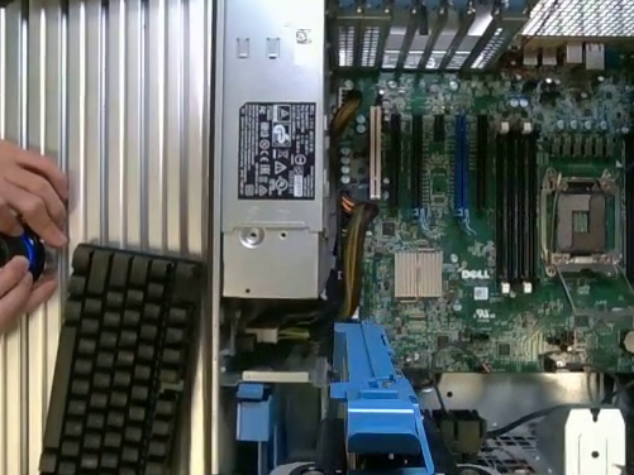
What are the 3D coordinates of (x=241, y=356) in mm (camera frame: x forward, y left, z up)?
(355, 53, -85)

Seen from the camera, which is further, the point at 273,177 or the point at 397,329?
the point at 397,329

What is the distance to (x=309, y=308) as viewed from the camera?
0.408 m

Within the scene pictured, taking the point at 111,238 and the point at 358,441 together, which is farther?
the point at 111,238

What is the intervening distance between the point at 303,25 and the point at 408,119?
0.571 ft

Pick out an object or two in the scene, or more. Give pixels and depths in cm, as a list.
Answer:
- blue rails (380,427): 10.3 cm

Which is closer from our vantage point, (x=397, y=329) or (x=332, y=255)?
(x=332, y=255)

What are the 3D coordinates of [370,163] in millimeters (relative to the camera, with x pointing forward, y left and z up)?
(468, -50, 70)

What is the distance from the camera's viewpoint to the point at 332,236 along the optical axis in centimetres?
41.2

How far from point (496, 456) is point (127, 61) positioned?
0.510 m

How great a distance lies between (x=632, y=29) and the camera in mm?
410

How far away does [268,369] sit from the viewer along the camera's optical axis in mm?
340

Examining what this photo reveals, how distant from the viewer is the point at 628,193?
46.1 cm

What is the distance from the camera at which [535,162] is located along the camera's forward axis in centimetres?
46.4

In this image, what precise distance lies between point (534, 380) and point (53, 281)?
48.3cm

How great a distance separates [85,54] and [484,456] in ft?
1.769

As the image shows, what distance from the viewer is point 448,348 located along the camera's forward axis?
1.530 feet

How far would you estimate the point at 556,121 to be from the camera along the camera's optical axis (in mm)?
467
